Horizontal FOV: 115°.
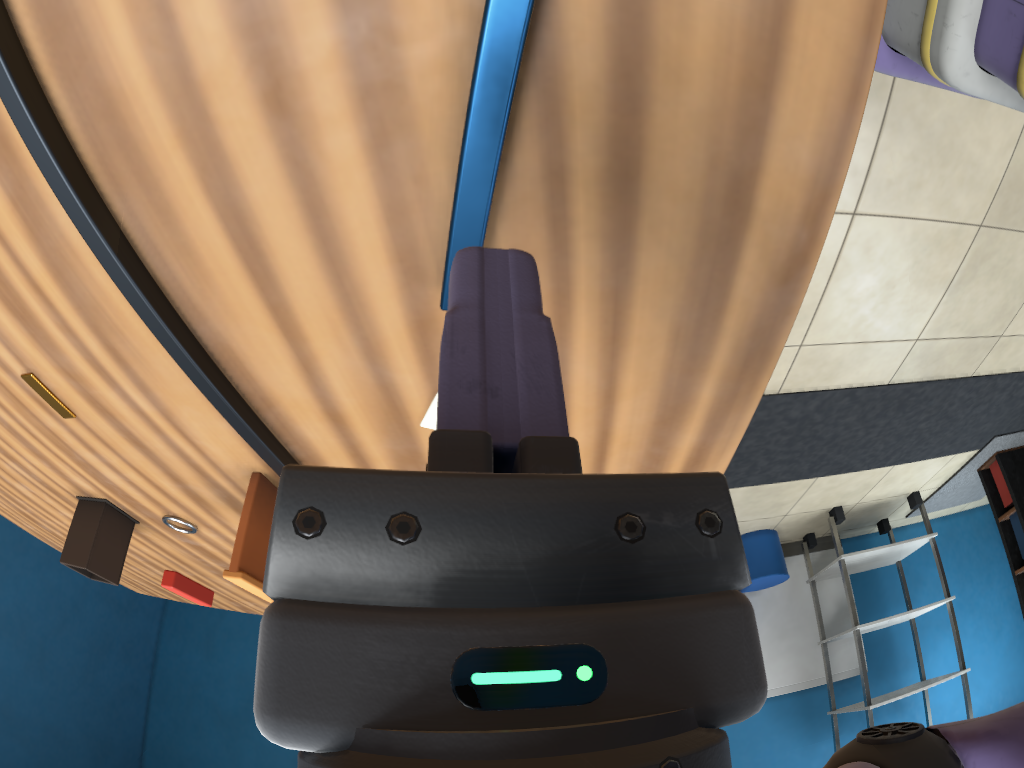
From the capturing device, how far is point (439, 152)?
17.3 cm

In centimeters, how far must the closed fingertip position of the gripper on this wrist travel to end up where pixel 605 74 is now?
8.6

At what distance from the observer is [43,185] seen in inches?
6.24

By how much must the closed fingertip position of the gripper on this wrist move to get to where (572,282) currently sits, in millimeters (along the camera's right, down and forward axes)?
(32, -17, 97)

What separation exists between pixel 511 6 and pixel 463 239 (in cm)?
9.0

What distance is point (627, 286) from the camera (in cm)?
22.6

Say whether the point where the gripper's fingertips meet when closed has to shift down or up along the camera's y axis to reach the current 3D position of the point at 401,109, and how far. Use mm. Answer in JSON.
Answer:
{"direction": "up", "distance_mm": 67}

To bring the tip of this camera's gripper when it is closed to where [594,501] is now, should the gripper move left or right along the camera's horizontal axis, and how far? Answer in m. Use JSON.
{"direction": "right", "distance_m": 0.017}

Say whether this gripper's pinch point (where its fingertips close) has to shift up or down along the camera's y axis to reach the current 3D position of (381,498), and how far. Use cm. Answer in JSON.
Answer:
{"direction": "down", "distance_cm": 4.4}

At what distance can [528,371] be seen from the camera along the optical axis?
9.7 cm

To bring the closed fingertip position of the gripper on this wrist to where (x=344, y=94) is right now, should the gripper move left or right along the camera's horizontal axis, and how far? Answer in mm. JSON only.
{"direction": "left", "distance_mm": 53}

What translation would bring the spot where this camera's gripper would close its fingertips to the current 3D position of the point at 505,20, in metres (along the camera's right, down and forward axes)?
(0.003, -0.077, -0.005)

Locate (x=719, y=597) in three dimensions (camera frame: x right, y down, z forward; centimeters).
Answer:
(2.9, 3.0, 6.4)

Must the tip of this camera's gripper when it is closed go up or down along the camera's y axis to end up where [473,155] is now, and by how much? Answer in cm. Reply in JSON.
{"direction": "up", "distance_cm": 4.9}

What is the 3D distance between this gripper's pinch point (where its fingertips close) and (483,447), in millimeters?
59

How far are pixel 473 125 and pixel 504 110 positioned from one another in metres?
0.011

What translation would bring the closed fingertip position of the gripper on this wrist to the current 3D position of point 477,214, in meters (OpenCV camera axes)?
(-0.008, -0.034, 0.052)

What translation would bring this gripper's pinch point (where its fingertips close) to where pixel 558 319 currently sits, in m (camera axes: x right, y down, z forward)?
(0.027, -0.003, 0.116)

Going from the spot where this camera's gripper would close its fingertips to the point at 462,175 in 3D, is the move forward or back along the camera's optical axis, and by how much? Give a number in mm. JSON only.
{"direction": "forward", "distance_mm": 39}
